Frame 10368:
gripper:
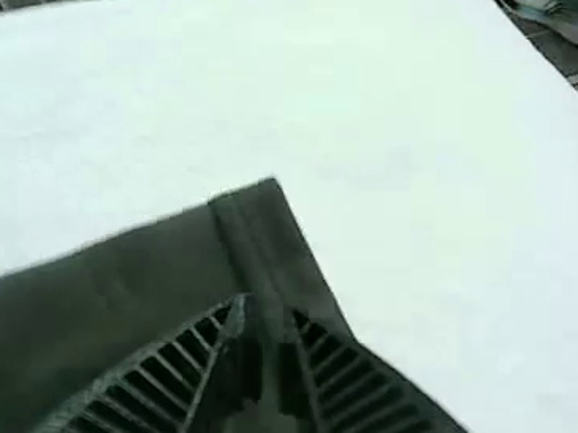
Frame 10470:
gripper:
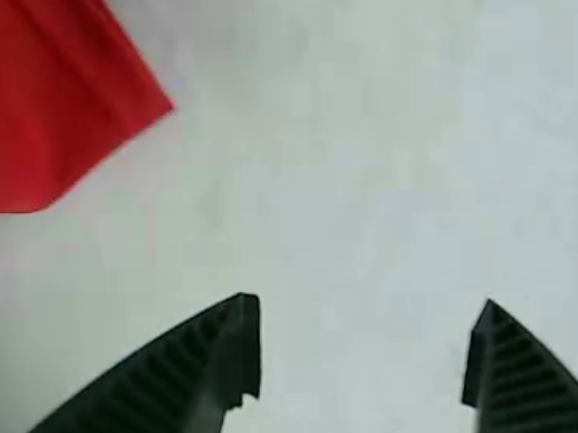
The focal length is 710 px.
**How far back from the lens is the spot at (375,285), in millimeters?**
219

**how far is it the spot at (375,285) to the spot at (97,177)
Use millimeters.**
89

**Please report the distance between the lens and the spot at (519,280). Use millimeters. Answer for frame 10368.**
266

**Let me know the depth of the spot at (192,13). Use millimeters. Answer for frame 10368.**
323

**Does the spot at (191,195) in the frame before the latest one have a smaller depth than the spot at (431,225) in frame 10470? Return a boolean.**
false

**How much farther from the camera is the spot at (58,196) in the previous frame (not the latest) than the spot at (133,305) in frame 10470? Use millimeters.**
44

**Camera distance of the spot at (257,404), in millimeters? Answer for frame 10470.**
218

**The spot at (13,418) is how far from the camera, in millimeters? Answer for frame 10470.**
212

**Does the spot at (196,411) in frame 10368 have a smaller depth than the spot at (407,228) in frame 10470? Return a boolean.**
true

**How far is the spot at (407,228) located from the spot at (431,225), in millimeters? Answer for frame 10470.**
8

